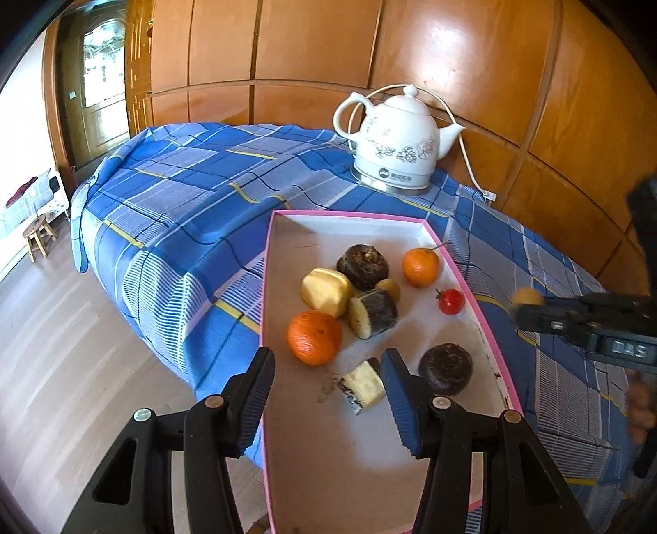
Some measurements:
Q: What gripper opening do I need for the orange at [313, 332] (millimetres)? Roughly is fine.
A: 37 mm
Q: What is the depth value of the red cherry tomato at [450, 299] (millimetres)? Roughly is fine.
A: 219 mm
Q: Between the tray at [341, 471] and the red cherry tomato at [450, 299], what's the distance (millimetres)? Roughly is fine.
A: 176 mm
